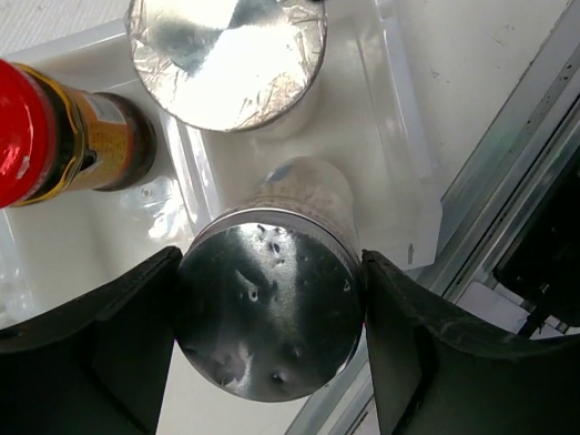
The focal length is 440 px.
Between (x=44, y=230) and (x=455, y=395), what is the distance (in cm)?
25.9

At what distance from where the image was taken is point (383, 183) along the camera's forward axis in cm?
29.9

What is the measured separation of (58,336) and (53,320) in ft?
0.044

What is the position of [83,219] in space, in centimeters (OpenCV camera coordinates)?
(-14.2, 0.1, 29.8)

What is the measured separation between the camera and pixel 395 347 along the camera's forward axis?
9.9 centimetres

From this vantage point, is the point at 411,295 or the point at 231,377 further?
the point at 231,377

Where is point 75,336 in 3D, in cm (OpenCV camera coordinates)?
(-3.7, 2.1, 7.5)

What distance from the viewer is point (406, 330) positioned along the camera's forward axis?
0.090 meters

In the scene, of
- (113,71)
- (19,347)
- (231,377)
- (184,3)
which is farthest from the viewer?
(113,71)

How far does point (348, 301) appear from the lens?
11.4 cm

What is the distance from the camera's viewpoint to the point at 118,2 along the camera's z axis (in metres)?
0.297

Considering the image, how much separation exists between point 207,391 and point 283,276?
0.255 metres

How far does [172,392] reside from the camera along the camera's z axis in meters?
0.335

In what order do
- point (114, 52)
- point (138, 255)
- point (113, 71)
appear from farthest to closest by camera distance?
point (138, 255)
point (113, 71)
point (114, 52)

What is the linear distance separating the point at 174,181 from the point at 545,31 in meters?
0.268

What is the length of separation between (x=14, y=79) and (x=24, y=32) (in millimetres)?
173

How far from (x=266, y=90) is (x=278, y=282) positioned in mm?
67

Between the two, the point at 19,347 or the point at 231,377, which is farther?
the point at 231,377

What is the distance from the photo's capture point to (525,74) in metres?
0.286

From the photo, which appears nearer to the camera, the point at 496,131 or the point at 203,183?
the point at 203,183

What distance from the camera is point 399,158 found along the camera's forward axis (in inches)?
9.62

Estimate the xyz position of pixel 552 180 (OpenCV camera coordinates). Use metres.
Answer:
(0.177, -0.025, 0.290)

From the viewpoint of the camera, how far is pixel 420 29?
0.285 meters
